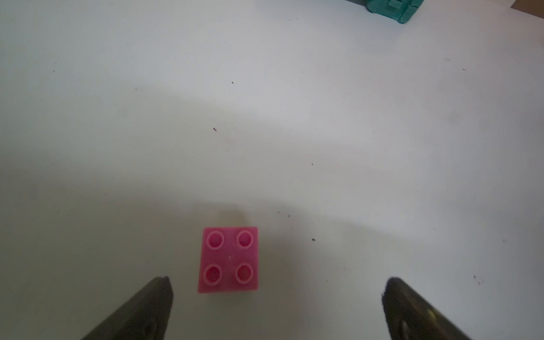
Q: what is distance of the spot at (25, 112) to the camera
Use millimetres. Roughly is fine. Number only.
A: 176
Q: camera distance: the spot at (310, 79) less than the spot at (58, 215)?
A: no
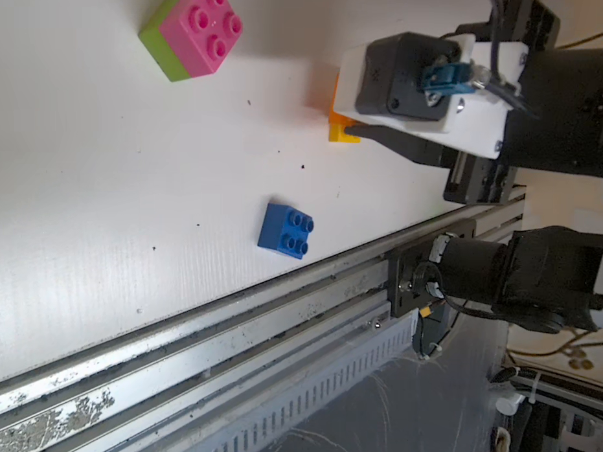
Q: what is distance of the spot at (311, 54) to the camera
Use millimetres. Roughly is fine. Number only.
A: 343
Q: camera distance: the spot at (229, 94) less than the spot at (102, 389)?
A: no
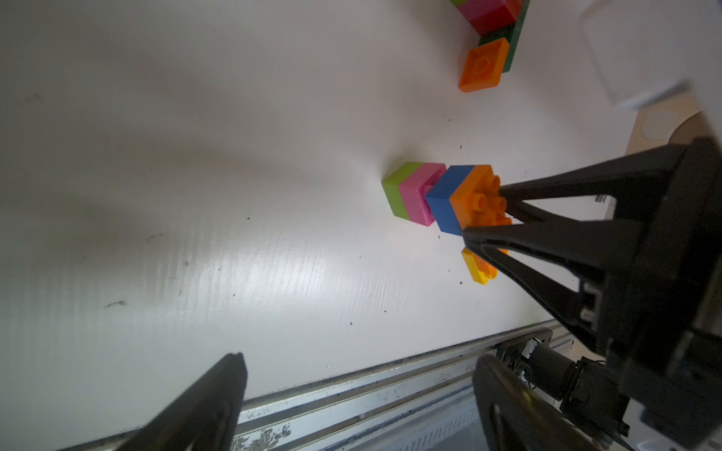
Q: what is distance of the spot at (416, 335) to the camera
Use millimetres. Roughly is fine. Number only.
A: 261
Q: camera distance: the spot at (421, 273) less than the spot at (217, 152)?
A: no
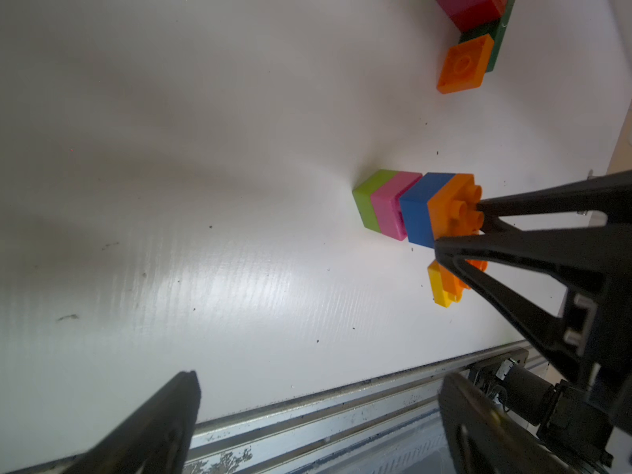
Q: what is distance of the spot at (593, 432) to the camera
Use millimetres. Roughly is fine. Number only.
A: 310
Q: camera distance: the spot at (319, 440) less than the spot at (401, 39)?
A: no
